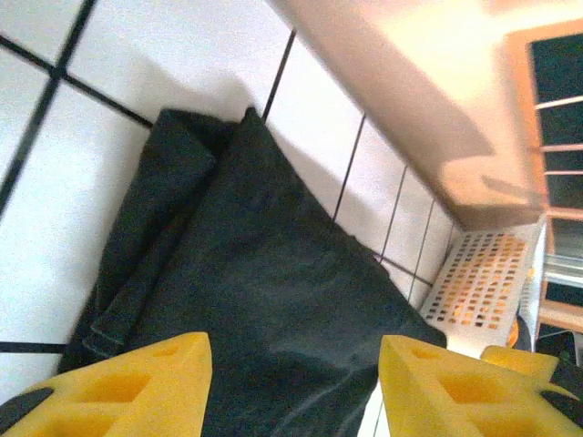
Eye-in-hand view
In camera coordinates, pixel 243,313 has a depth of 19.7 centimetres.
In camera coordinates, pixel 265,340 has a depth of 21.1 centimetres.
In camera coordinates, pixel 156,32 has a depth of 15.6 centimetres.
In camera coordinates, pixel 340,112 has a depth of 26.8 centimetres.
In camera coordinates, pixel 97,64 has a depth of 14.0 centimetres.
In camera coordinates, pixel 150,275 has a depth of 15.6 centimetres.
